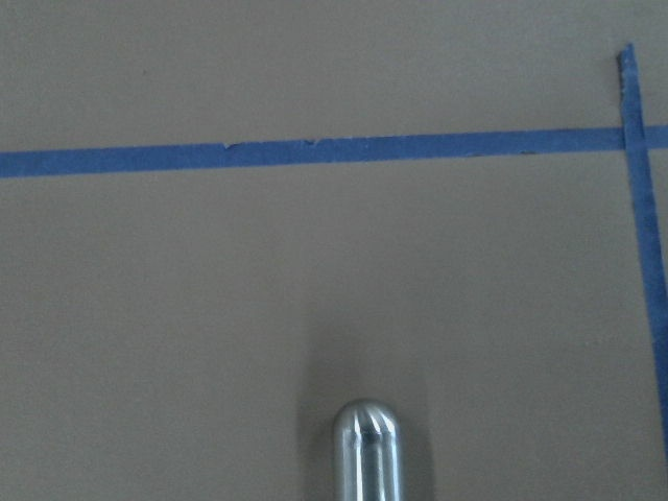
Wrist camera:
- Please tell me the depth of the point at column 598, row 403 as seen from the camera. Reply in plain English.
- 191mm or so.
- Please tell me the depth of the point at column 74, row 426 as seen from the camera. Reply in plain English.
- 175mm or so.
- Please tell me the depth of the point at column 607, row 419 as seen from the camera. Reply in plain English.
- 191mm or so.
- Please tell me the depth of the point at column 135, row 466 as seen from the camera. Reply in plain English.
- 175mm or so.
